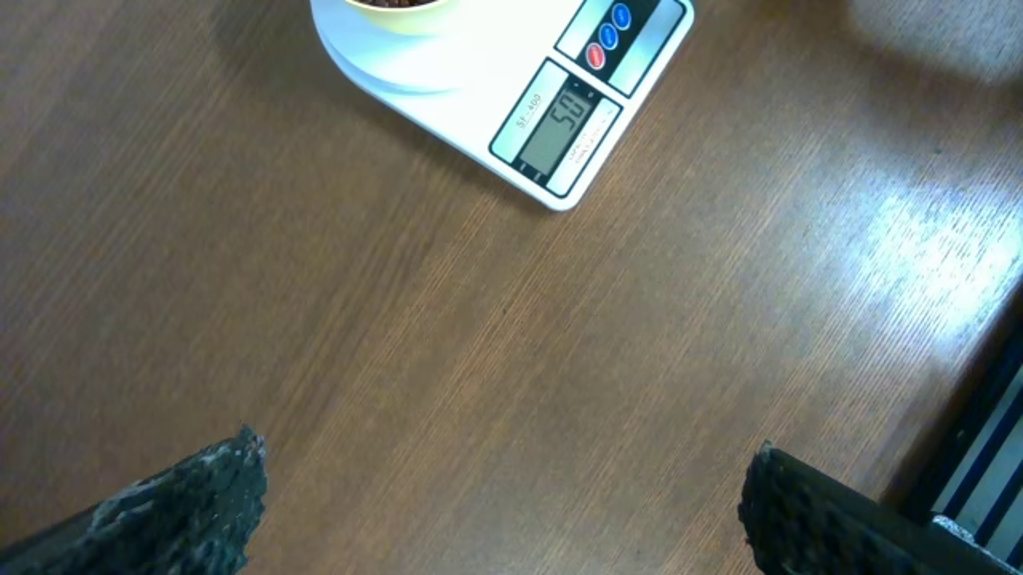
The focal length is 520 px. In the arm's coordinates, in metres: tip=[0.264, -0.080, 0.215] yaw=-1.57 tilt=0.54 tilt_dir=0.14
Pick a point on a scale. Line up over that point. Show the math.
Scale: pixel (523, 85)
Spot straight below the gripper: (541, 369)
Offset right in the image ~ -0.010 m
Offset up in the image ~ 0.170 m
Image right, in the arm's axes = (cos(yaw), sin(yaw)) = (cos(-1.57), sin(-1.57)) = (0.001, -1.000)
Image up, in the arm's axes = (-sin(yaw), cos(yaw)) = (1.000, 0.001)
Move = offset right * image right + offset up * image up = -0.010 * (0.001, -1.000) + 0.170 * (1.000, 0.001) = (0.170, 0.010) m
Goal = tip + move = (0.264, -0.080) + (0.170, 0.010) = (0.434, -0.070) m
Length of the move = sqrt(0.170**2 + 0.010**2) = 0.170 m
Already lined up (within 0.02 m)? 0.170 >= 0.02, so no
